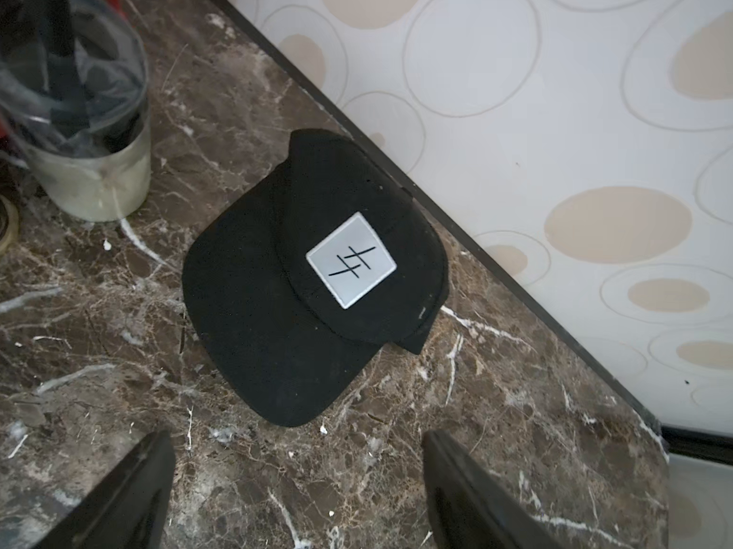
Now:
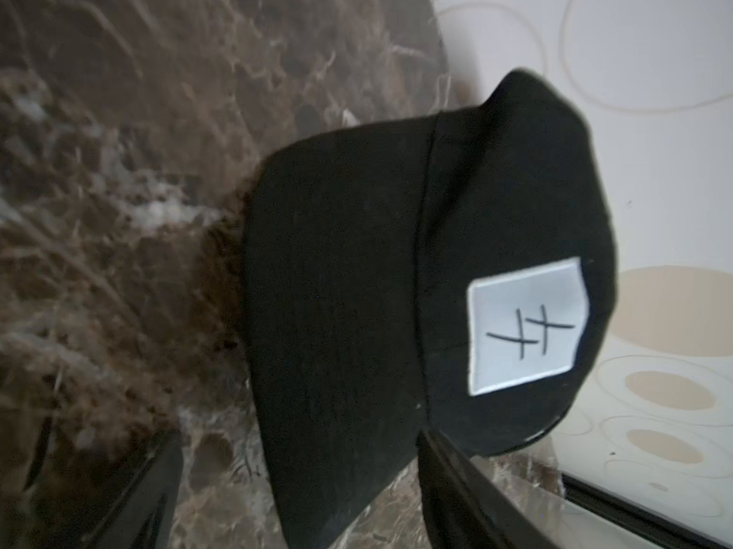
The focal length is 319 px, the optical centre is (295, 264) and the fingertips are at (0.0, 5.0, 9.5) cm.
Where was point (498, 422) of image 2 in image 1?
[382, 315]
